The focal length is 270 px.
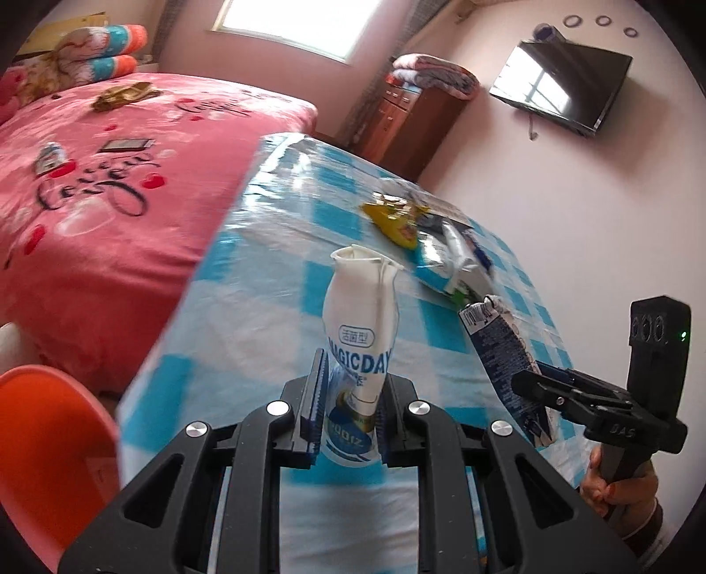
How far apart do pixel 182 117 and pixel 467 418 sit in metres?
0.946

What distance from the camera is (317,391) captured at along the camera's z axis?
84mm

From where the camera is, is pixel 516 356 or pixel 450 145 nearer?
pixel 516 356

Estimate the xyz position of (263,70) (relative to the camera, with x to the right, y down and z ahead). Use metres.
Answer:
(-0.814, -2.078, 1.862)

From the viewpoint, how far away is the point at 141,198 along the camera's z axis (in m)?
0.312

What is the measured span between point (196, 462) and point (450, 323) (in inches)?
9.93

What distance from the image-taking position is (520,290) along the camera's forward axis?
44.9 cm

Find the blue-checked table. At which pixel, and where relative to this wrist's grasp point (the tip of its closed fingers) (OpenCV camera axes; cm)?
(274,274), offset (-5.4, -4.5, 6.2)

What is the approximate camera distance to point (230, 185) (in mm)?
426

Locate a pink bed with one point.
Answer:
(102, 186)

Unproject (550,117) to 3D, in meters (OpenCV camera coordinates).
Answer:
(0.765, -0.648, 0.650)

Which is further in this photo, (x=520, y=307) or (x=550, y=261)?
(x=550, y=261)

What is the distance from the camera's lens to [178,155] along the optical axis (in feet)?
1.414

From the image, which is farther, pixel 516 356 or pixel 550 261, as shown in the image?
pixel 550 261

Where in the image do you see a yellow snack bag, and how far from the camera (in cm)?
[395, 221], 30.5 cm

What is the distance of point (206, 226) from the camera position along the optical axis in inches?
13.26

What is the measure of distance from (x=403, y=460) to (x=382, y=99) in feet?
8.339

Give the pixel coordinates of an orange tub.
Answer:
(49,451)

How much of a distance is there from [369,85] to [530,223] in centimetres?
212.8

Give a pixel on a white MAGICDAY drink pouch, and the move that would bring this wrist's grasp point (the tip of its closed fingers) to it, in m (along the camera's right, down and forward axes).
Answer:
(360, 336), offset (0.004, -0.021, -0.052)

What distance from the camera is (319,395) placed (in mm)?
82

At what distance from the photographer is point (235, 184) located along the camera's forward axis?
433mm
